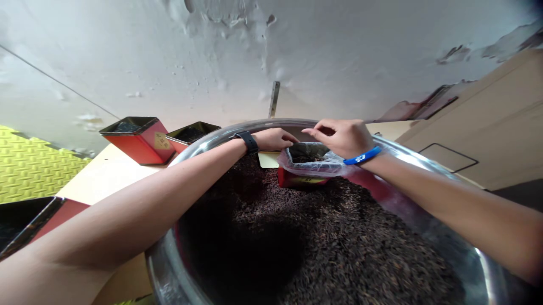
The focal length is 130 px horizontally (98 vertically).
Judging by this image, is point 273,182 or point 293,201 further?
point 273,182

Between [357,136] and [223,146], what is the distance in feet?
0.703

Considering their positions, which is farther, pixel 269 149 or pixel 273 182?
pixel 273 182

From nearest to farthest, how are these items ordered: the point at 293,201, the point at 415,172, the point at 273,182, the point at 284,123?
1. the point at 415,172
2. the point at 293,201
3. the point at 273,182
4. the point at 284,123

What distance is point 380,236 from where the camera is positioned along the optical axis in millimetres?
254

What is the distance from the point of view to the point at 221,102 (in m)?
0.576

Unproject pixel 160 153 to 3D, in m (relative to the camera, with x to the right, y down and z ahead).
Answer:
(-0.362, 0.005, 0.459)

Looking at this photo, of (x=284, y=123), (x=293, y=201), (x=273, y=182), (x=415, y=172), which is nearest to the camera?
(x=415, y=172)

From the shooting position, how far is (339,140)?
0.217m

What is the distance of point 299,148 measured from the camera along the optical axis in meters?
0.363

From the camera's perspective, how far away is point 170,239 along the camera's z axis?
16.4 centimetres

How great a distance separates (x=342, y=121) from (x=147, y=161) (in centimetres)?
58.8

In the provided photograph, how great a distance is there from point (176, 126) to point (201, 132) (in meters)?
0.296

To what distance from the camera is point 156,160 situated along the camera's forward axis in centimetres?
45.7

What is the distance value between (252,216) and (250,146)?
0.206 metres

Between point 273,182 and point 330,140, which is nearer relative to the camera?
point 330,140

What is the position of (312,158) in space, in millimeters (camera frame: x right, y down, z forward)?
(115, 21, 328)

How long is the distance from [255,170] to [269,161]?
2.83 inches

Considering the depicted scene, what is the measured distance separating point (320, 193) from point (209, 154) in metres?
0.345

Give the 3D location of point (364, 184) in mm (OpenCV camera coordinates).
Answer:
(319, 137, 428)

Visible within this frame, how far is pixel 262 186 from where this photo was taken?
41.4cm

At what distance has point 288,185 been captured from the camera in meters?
0.380

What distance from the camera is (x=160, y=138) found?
0.453 m
